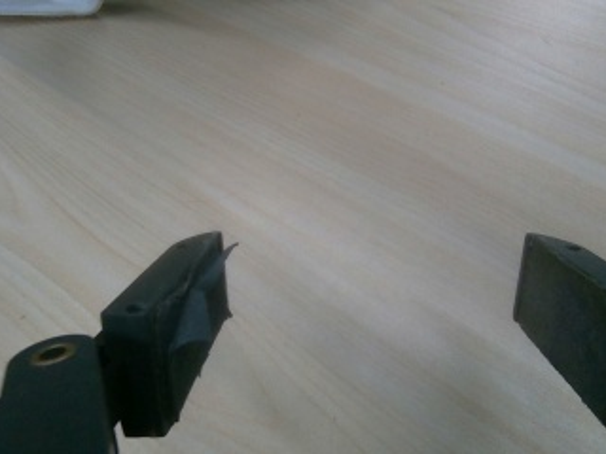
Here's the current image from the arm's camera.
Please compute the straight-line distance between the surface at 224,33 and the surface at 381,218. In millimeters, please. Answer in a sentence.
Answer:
As the crow flies, the surface at 224,33 to the surface at 381,218 is 127 mm.
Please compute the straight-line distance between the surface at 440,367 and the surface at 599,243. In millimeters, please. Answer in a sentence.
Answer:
As the crow flies, the surface at 440,367 to the surface at 599,243 is 71 mm.
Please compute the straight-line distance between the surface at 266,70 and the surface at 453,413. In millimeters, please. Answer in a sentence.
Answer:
As the crow flies, the surface at 266,70 to the surface at 453,413 is 156 mm.
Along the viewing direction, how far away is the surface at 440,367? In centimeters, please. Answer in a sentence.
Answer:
From the viewpoint of this photo, the surface at 440,367 is 12.0 cm away.
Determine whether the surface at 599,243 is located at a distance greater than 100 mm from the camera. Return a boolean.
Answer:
true
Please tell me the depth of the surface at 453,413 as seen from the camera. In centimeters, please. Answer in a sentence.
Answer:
In camera coordinates, the surface at 453,413 has a depth of 11.4 cm.
